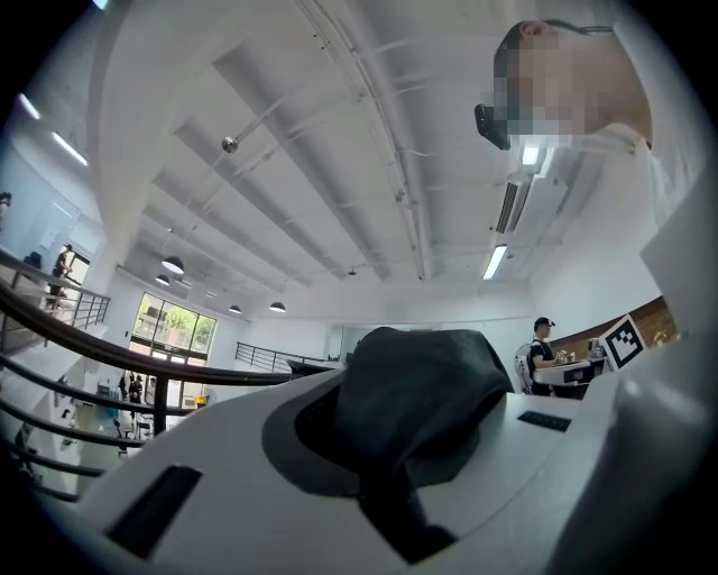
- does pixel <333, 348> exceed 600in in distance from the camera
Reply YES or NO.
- NO
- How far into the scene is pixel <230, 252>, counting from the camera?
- about 435.7cm
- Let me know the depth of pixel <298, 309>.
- about 609.2cm
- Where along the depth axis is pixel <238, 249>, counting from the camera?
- about 427.1cm
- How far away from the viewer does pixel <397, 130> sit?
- about 144.9cm
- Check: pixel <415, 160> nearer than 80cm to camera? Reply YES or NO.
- NO
